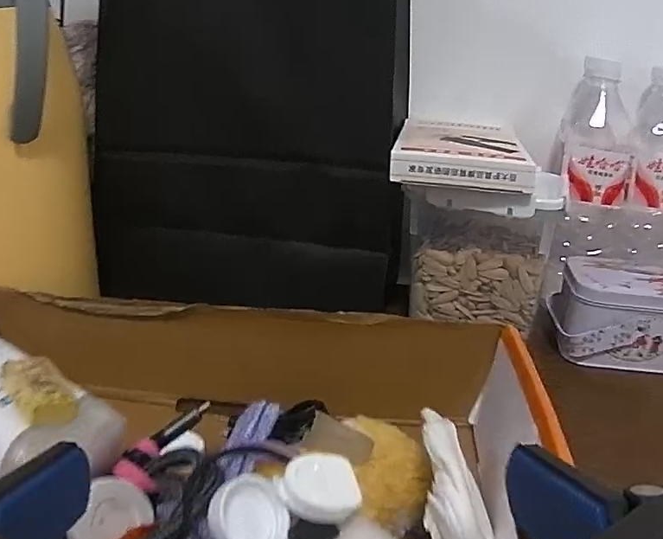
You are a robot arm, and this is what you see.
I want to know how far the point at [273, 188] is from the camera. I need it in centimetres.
It's 49.5 centimetres away.
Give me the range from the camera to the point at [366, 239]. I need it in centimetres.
I'd estimate 48.8 centimetres.
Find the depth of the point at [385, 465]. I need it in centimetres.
It's roughly 26.2 centimetres from the lens.
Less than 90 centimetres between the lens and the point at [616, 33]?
Yes.
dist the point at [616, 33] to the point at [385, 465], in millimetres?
Best guess: 441 millimetres.
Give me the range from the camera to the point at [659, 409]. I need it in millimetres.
Depth: 400 millimetres.
